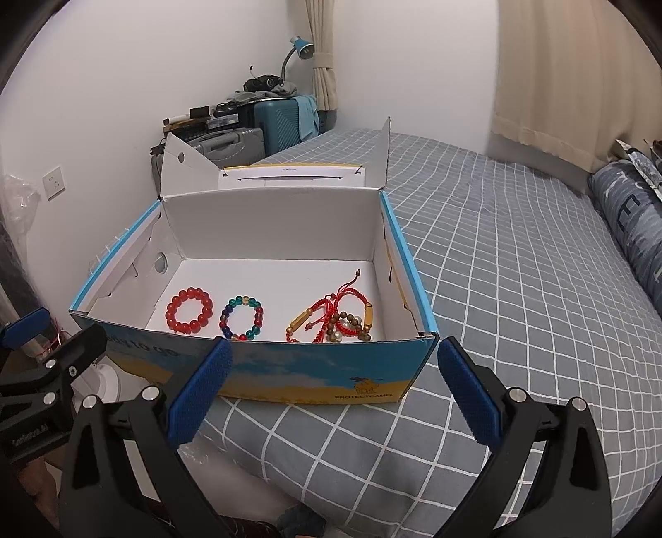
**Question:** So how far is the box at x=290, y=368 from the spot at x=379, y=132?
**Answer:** 50.5 in

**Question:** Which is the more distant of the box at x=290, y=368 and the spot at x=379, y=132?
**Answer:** The spot at x=379, y=132

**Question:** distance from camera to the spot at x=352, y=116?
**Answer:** 48.6 in

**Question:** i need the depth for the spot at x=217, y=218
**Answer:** 13.5 in

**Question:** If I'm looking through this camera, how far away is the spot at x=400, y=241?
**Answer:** 9.3 in

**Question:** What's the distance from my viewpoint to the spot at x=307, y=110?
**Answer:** 43.0 in

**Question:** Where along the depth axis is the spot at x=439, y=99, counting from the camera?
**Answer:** 38.0 in

